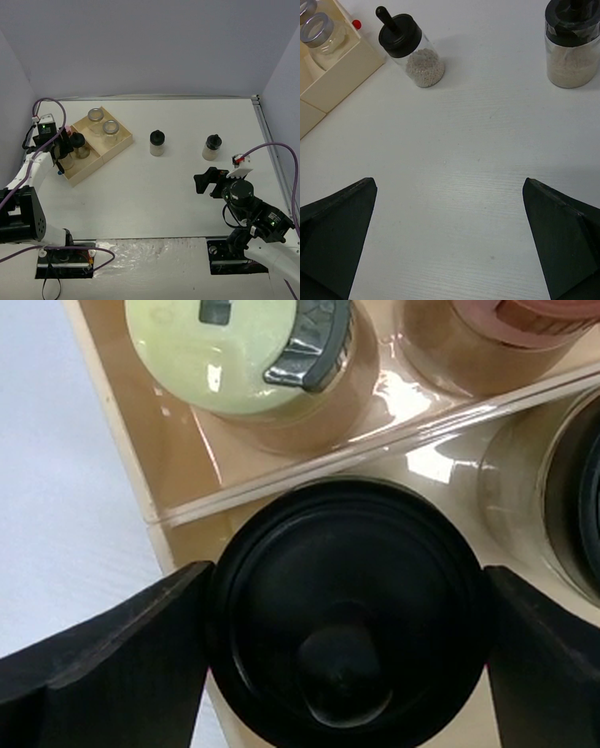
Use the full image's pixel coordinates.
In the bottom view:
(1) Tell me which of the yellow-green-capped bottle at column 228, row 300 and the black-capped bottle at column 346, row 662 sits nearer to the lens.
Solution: The black-capped bottle.
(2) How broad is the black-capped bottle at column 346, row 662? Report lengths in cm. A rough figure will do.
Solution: Approx. 6 centimetres.
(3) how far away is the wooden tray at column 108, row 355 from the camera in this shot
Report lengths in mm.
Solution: Approx. 167 millimetres.
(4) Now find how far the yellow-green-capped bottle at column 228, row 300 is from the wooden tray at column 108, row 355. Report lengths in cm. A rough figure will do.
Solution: Approx. 6 centimetres.
